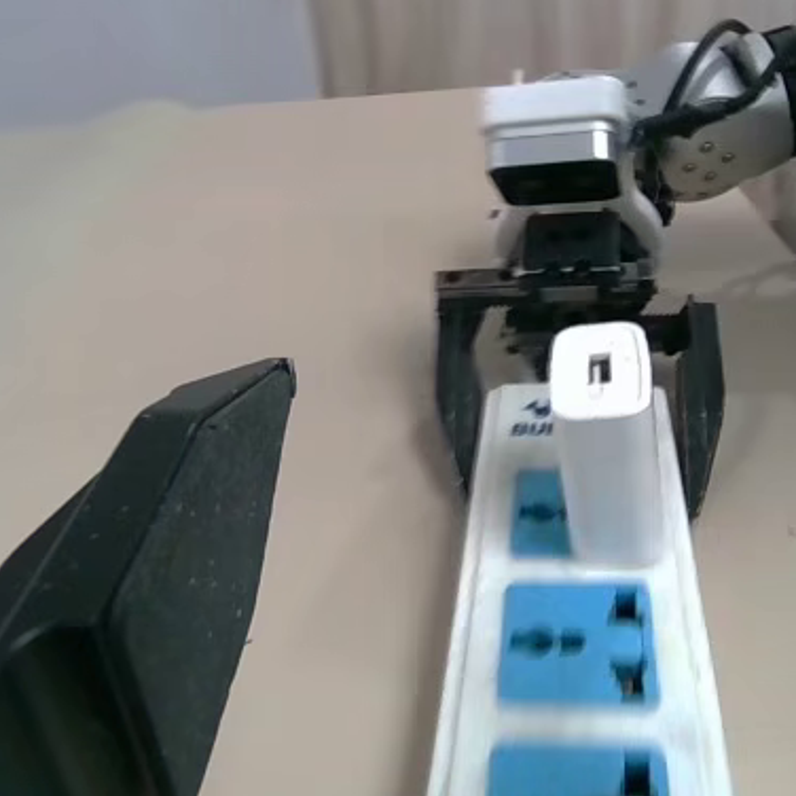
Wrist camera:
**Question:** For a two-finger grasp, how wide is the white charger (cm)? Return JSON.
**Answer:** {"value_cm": 2}

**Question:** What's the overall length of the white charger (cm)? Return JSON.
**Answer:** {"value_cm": 6}

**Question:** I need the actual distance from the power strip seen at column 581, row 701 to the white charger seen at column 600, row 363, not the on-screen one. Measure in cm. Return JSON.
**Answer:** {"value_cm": 7}

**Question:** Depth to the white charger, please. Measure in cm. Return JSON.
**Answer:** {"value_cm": 20}

